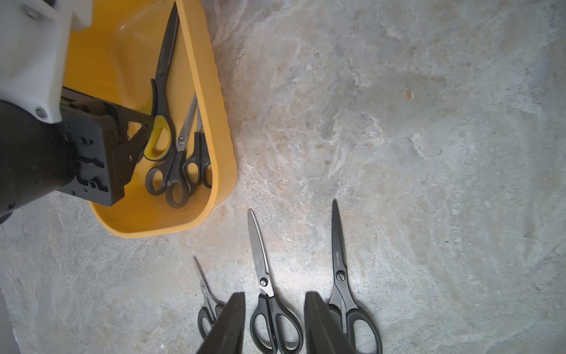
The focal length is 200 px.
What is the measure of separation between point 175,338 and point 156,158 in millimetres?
254

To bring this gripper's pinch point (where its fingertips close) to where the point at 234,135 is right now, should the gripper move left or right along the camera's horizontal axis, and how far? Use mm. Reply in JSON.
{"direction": "left", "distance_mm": 47}

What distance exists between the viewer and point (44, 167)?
0.130 m

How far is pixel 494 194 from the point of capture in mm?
172

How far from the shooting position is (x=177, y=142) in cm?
25.0

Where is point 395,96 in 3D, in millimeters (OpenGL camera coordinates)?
(111, 76, -182)

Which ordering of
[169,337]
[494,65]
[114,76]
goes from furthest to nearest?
[169,337], [114,76], [494,65]

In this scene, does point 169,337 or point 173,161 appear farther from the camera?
point 169,337

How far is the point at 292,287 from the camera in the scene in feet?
0.780

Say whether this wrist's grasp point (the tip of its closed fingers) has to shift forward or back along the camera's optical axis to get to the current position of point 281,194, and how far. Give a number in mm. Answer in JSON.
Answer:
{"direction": "forward", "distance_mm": 130}

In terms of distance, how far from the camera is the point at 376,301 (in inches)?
8.34

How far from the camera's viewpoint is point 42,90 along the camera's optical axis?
0.124 metres

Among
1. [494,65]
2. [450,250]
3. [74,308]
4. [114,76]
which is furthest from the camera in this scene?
[74,308]

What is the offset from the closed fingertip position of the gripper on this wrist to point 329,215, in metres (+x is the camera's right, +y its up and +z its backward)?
(0.058, 0.022, -0.119)

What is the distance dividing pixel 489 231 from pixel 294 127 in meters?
0.198

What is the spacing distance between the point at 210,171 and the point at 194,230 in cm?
8.1

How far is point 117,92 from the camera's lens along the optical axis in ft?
0.858

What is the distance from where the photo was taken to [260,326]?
25.7 cm

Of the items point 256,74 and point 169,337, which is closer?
point 256,74

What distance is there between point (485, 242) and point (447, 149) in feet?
0.280

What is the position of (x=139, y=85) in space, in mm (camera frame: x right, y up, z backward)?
(-172, 120, -254)

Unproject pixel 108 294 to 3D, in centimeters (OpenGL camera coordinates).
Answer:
(-28.0, -16.9, -33.5)

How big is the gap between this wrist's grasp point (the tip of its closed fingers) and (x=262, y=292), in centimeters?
16.9

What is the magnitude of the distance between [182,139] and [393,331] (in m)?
0.314

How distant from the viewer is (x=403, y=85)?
0.179 metres

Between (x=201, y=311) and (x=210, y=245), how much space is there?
9.2 centimetres

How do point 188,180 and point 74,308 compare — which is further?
point 74,308
